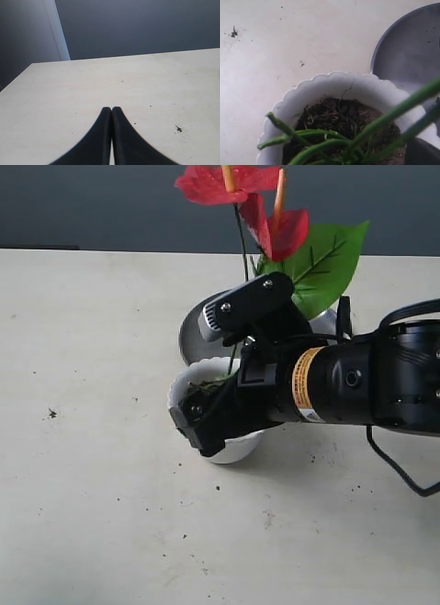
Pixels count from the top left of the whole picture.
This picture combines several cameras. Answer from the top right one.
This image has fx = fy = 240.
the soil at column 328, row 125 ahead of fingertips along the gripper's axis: 6.2 cm.
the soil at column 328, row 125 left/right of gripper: Right.
